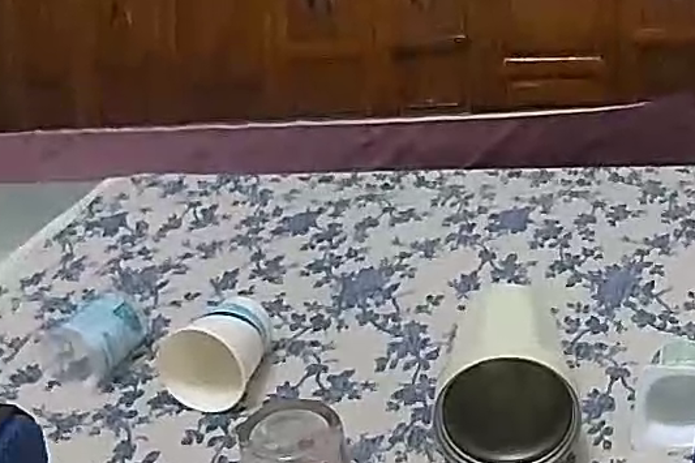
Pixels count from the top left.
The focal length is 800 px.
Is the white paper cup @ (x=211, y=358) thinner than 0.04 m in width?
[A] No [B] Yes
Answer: A
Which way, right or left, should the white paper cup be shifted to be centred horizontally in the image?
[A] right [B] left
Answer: A
